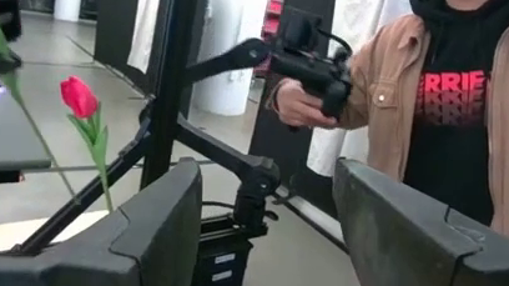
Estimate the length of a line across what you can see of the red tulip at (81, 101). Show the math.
Actual span: about 5.6 cm
Endpoints: (64, 81), (92, 113)
Span in pixels = sqrt((92 - 64)^2 + (113 - 81)^2) = 43 px
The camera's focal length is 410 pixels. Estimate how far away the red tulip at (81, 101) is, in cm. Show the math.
Depth = focal length * actual span / span in pixels = 410 * 5.6 / 43 = 53.4 cm
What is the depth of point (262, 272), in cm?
221.7
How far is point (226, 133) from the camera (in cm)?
428.4
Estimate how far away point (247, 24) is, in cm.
449.9
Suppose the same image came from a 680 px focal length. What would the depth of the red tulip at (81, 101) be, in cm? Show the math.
Depth = focal length * actual span / span in pixels = 680 * 5.6 / 43 = 88.6 cm
